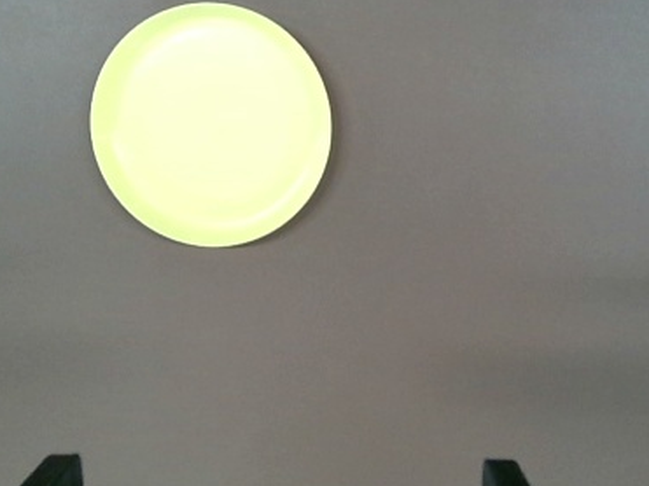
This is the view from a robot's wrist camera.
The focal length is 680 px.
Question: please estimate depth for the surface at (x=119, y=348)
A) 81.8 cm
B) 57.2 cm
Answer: B

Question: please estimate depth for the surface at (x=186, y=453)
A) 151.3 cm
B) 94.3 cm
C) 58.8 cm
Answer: C

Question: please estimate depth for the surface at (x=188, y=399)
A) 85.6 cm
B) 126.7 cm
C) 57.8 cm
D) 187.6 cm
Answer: C

